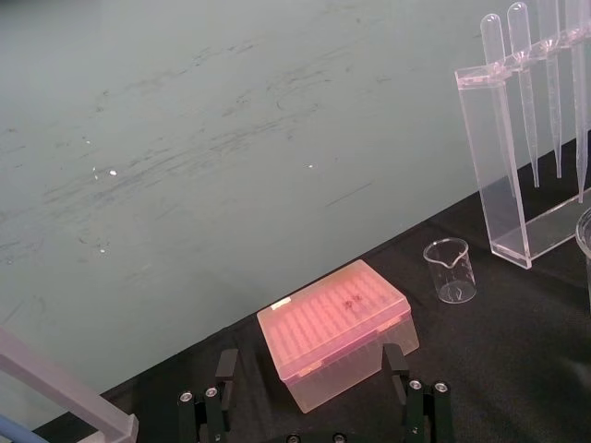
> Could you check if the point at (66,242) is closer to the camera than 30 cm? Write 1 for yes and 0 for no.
0
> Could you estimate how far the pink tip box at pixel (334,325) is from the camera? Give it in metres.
0.300 m
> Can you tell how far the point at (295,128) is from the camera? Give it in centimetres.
63.4 cm
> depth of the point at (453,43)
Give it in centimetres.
67.7 cm
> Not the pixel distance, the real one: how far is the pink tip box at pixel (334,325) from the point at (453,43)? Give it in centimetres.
61.9 cm
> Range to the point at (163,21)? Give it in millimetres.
530 mm
